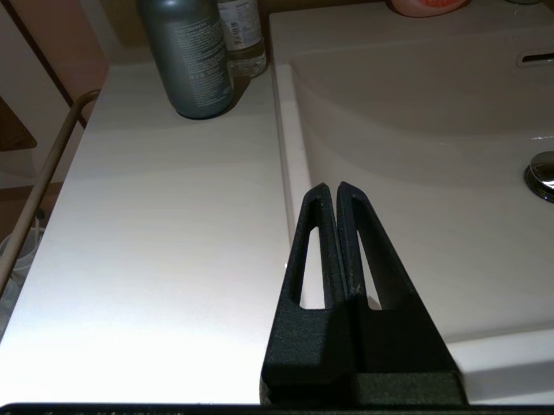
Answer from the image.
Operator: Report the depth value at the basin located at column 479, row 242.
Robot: Around 14.2 inches.
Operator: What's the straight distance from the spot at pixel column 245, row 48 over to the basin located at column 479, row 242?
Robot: They're about 13.6 inches apart.
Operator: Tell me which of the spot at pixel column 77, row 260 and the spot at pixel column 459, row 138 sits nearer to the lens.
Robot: The spot at pixel column 77, row 260 is closer.
